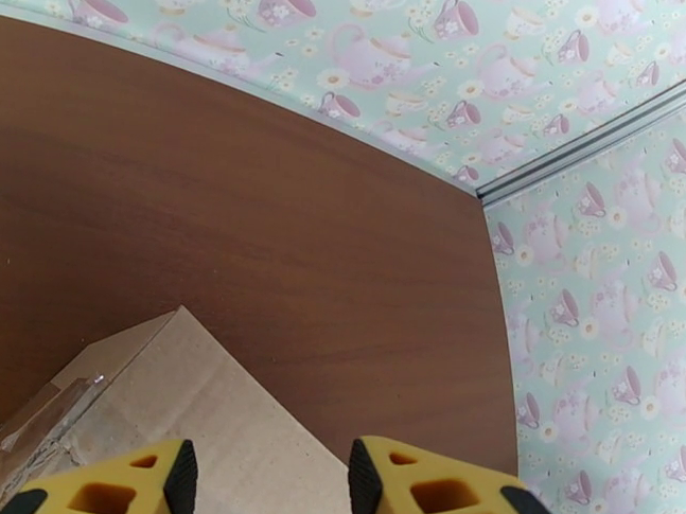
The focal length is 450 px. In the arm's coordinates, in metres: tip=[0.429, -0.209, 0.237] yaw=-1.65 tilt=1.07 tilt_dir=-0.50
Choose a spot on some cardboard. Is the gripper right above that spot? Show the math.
Cardboard: at (159, 380)
Going straight down, the gripper lands at: (76, 422)
Error right in the picture ≈ -0.007 m, after correcting for the viewing angle (in raw pixels, the point is right of the landing spot)
Error up in the picture ≈ 0.020 m
Picture right, in the arm's axes = (cos(yaw), sin(yaw)) = (cos(-1.65), sin(-1.65)) = (-0.079, -0.997)
Picture up, in the arm's axes = (-sin(yaw), cos(yaw)) = (0.997, -0.079)
Move = error right × picture right + error up × picture up = -0.007 × (-0.079, -0.997) + 0.020 × (0.997, -0.079) = (0.020, 0.005) m
New position = tip + move = (0.429, -0.209) + (0.020, 0.005) = (0.449, -0.204) m
Length of the move = √(0.020² + 0.005²) = 0.021 m
Lined up (within 0.02 m)? 0.021 ≥ 0.02, so no
